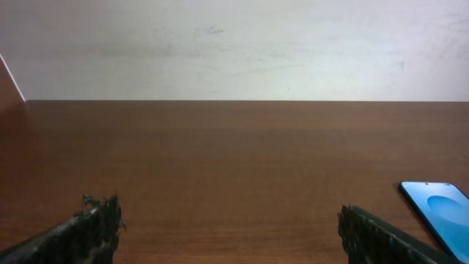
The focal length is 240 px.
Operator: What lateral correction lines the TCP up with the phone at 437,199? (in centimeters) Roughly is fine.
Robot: right 27 centimeters
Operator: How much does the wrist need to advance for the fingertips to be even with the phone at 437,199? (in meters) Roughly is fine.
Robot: ~0.18 meters
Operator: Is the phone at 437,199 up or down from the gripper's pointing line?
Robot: down
